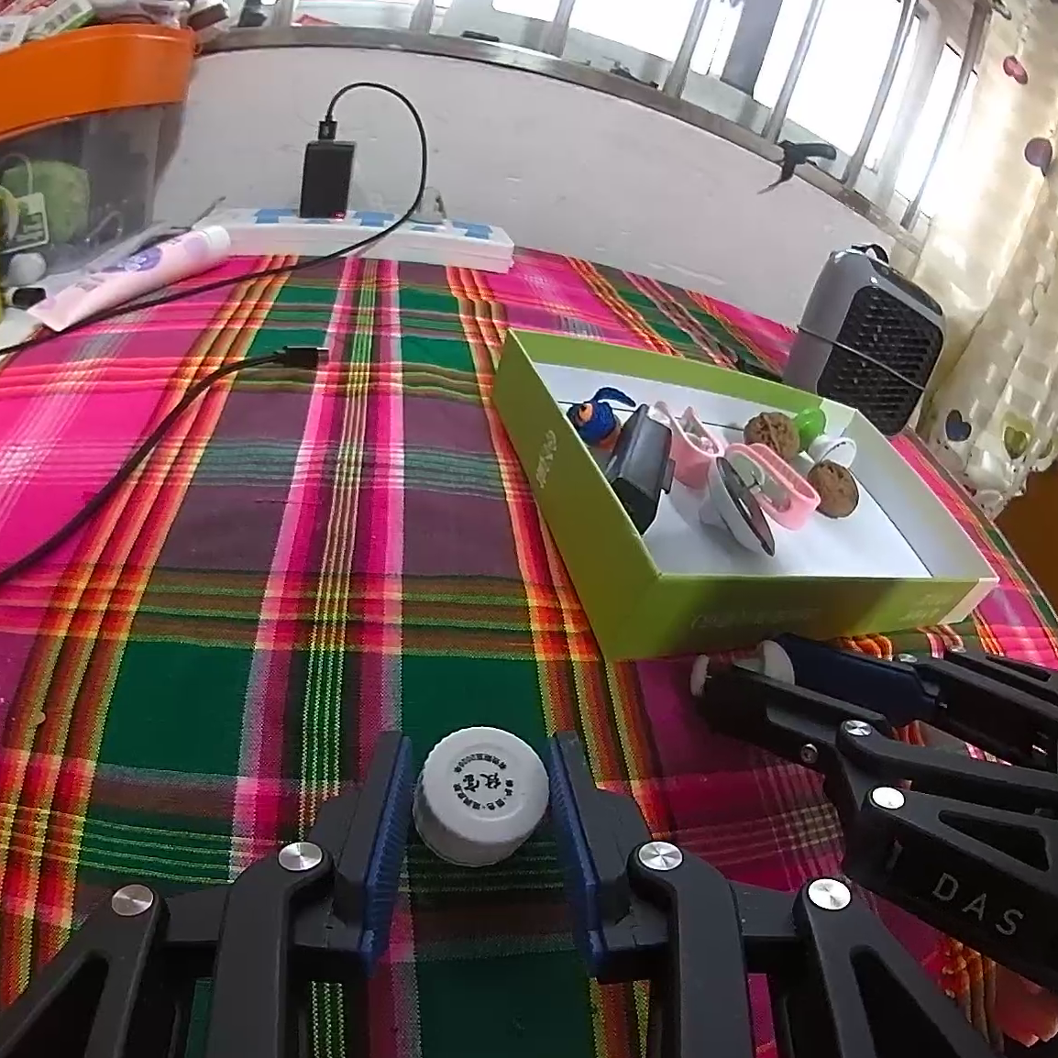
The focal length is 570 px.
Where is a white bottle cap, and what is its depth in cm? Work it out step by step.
Position in the image: (485, 786)
Opposite edges: (423, 769), (536, 826)
Apparent size = √((536 − 423)² + (826 − 769)²) = 127 px
True size ≈ 2.5 cm
Distance = focal length × true size / apparent size = 570 × 2.5 / 127 = 11.2 cm
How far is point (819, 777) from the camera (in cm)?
14.6
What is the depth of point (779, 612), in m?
0.156
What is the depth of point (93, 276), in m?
0.245
